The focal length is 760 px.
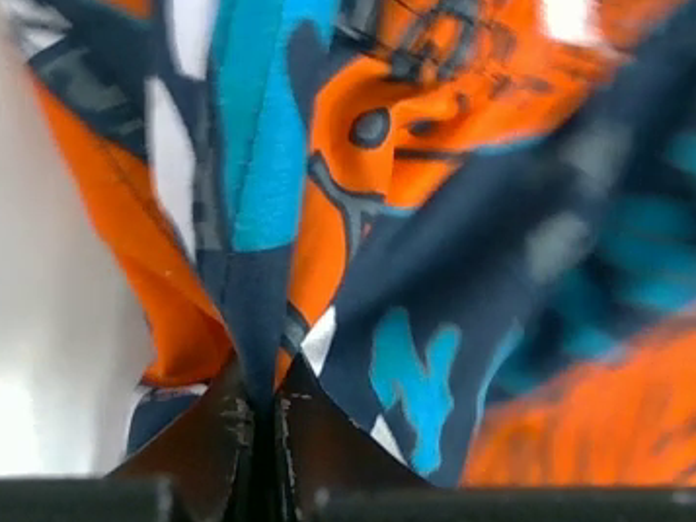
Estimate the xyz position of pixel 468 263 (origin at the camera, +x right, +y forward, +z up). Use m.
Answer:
(0.027, 0.177, 0.000)

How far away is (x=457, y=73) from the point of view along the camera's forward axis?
0.529 feet

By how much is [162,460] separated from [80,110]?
2.93 inches

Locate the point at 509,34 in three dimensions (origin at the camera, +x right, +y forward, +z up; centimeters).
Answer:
(3.4, 16.5, 4.8)

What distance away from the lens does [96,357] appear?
6.25 inches

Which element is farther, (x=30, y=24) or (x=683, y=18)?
(x=683, y=18)

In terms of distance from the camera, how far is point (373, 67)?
0.152m

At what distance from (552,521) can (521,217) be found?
151 millimetres

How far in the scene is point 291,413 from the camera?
101 millimetres

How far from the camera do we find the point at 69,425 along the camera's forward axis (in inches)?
6.32

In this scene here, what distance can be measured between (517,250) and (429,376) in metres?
0.036

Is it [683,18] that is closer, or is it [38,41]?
[38,41]

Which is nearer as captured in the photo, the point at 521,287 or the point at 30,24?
the point at 30,24

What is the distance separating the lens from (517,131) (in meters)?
0.174

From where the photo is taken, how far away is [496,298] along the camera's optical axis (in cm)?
17.8

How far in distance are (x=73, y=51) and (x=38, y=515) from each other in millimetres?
113

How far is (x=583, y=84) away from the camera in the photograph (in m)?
0.181

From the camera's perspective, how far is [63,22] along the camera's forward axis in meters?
0.128

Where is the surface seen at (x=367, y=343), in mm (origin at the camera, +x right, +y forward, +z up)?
(4, 169, -18)

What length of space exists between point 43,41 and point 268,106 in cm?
4.5
